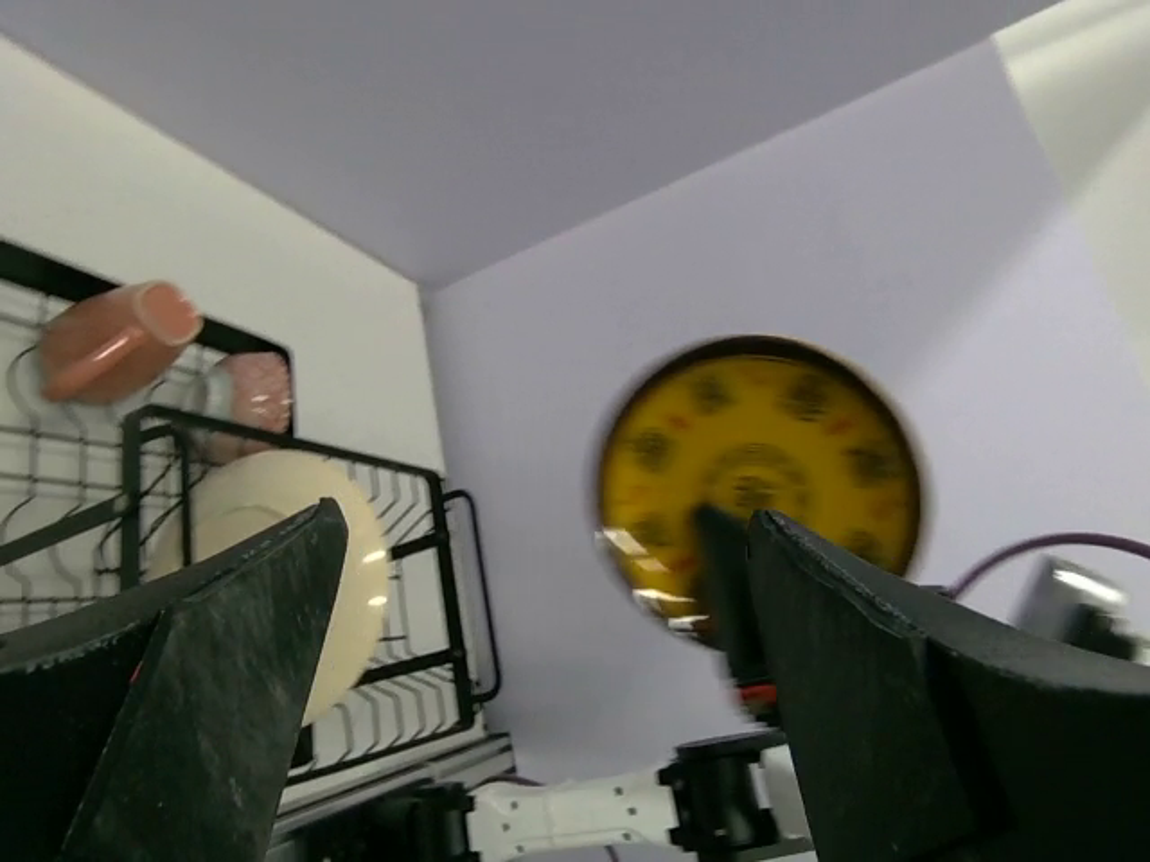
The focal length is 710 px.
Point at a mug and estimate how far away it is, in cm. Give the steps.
Location: (117, 340)
Opposite edges: (44, 379), (190, 305)
Size in the image = √((190 − 44)² + (379 − 305)²) = 164 px
True size ≈ 11.9 cm
Distance = focal length × true size ÷ size in the image = 710 × 11.9 ÷ 164 = 51.5 cm
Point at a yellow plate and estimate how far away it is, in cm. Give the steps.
Location: (748, 422)
Opposite edges: (599, 527), (902, 426)
Size in the image = √((902 − 599)² + (527 − 426)²) = 319 px
True size ≈ 13.9 cm
Distance = focal length × true size ÷ size in the image = 710 × 13.9 ÷ 319 = 30.9 cm
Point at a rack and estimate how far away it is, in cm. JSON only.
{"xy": [94, 476], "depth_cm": 56.7}
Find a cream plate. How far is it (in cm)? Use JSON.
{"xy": [248, 494], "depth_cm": 37.1}
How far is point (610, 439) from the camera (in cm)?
33.0
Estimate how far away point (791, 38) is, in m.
0.823
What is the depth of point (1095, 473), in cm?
76.3
